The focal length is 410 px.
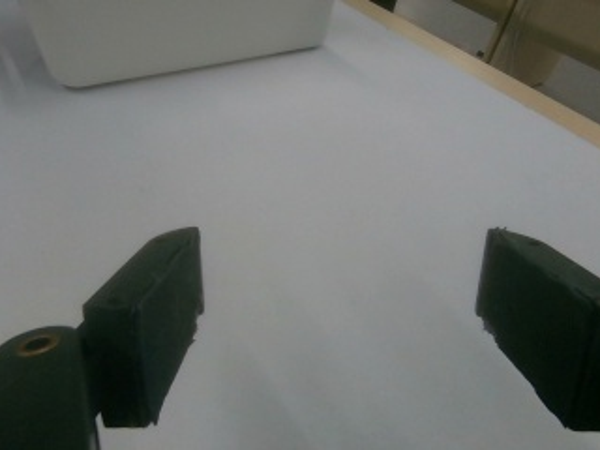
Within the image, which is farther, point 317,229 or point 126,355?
point 317,229

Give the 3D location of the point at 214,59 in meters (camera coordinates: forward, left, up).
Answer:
(0.365, 0.076, 0.149)

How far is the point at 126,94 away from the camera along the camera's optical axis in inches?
12.92

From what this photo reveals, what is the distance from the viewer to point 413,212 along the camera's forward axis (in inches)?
10.63

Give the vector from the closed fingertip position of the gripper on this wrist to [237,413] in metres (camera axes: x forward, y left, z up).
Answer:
(0.060, 0.036, -0.073)

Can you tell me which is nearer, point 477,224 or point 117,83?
point 477,224

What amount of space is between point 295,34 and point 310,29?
18mm

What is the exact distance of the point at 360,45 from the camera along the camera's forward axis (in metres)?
0.446

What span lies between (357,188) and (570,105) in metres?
2.178

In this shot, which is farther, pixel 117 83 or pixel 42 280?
pixel 117 83

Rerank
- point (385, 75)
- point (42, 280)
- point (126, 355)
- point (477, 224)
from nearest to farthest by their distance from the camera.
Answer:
point (126, 355) < point (42, 280) < point (477, 224) < point (385, 75)

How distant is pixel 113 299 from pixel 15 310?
6.56 inches

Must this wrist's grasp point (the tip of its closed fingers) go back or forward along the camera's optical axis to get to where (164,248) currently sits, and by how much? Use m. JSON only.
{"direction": "back", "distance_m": 0.028}

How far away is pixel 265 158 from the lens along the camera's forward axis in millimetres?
292

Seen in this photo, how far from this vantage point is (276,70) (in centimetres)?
38.5

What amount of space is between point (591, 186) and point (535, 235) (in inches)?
3.56

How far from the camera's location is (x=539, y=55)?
187.4cm

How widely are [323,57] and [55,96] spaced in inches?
9.71

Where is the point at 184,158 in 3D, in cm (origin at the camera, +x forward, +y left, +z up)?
(28.2, 8.0, 4.6)

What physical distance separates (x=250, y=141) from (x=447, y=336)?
0.190 metres

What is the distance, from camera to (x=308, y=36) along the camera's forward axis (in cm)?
40.4

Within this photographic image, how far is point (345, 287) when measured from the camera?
22.2 centimetres

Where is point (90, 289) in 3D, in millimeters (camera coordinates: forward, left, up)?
(205, 105, -33)

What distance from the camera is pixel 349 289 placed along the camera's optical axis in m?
0.222

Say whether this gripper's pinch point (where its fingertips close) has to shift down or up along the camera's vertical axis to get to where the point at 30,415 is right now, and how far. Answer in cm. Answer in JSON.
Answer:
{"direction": "down", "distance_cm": 1.7}

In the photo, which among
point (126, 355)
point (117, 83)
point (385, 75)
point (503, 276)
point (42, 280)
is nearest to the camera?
point (126, 355)

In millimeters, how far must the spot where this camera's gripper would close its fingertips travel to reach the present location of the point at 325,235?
135
